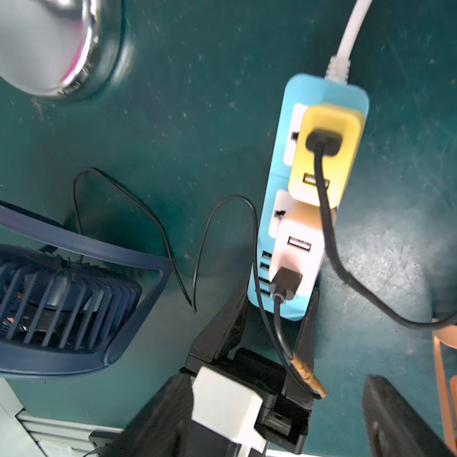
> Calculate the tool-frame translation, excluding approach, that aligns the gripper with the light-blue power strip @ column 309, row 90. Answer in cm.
2.2 cm right, 8.9 cm up.
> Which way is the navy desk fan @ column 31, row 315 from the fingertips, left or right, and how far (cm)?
16.9 cm left.
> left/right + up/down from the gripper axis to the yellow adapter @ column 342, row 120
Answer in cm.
3.2 cm right, 7.8 cm up.
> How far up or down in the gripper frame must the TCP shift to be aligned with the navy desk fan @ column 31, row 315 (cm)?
4.4 cm down.
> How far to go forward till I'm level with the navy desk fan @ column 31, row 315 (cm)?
8.8 cm.
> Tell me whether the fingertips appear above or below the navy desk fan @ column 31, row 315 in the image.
Below.
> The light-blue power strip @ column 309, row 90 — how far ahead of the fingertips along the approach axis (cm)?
10.0 cm.
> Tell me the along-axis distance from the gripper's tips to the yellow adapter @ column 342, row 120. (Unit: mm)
64 mm.
